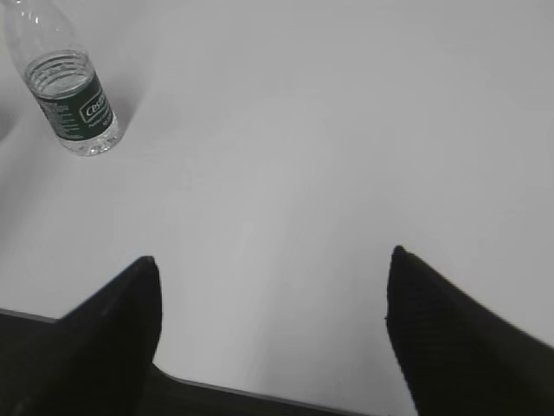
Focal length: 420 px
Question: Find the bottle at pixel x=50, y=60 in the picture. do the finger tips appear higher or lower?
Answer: Lower.

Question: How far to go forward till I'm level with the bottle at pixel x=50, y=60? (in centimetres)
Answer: 26.8 cm.

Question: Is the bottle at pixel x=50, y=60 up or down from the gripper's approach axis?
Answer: Up.

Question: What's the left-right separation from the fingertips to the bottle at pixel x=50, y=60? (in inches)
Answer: Left by 7.0 in.

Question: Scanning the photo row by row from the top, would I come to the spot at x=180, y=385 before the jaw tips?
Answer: No.

